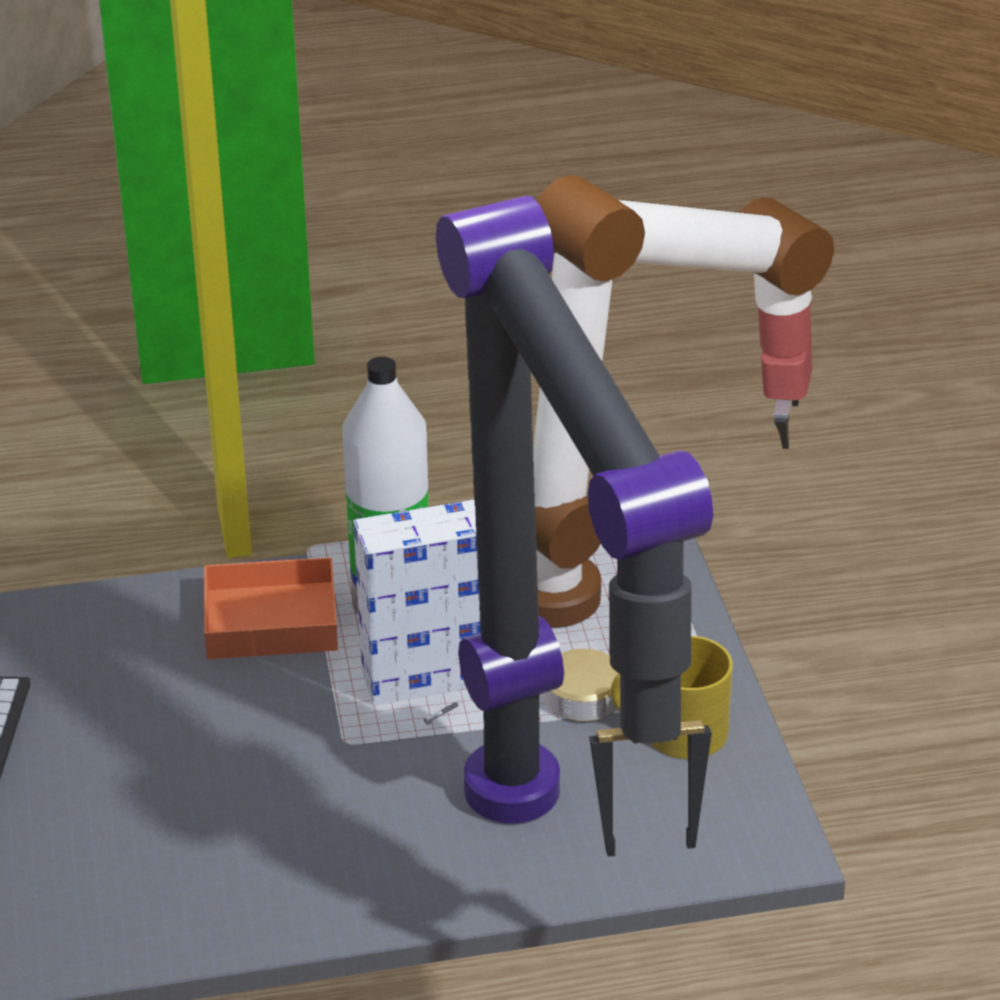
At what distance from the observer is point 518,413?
7.390 feet

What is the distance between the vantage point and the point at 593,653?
2653 mm

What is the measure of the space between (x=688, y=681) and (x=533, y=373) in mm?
587

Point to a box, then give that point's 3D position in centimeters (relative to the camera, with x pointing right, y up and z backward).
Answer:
(416, 599), at (-8.5, -10.2, -257.4)

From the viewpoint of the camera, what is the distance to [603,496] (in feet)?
6.79

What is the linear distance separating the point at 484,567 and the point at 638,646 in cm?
28.5

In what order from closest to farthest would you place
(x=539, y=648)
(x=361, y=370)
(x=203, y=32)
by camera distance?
(x=539, y=648) < (x=203, y=32) < (x=361, y=370)

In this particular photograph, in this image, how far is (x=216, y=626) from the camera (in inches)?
108.11

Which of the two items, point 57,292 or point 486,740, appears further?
point 57,292

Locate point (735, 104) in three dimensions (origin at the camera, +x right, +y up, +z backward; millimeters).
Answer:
(527, 885, -5639)

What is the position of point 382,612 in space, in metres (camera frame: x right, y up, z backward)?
(-0.120, -0.115, -2.572)

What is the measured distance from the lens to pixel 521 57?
19.154 ft

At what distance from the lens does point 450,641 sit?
8.590ft

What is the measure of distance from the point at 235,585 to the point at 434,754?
35.4 cm

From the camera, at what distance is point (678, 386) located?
15.491 feet

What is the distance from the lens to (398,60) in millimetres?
5832

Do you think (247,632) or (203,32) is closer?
(247,632)

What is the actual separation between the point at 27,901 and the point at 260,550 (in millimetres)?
1930

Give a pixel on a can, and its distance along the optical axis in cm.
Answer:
[583, 686], 261.0 cm
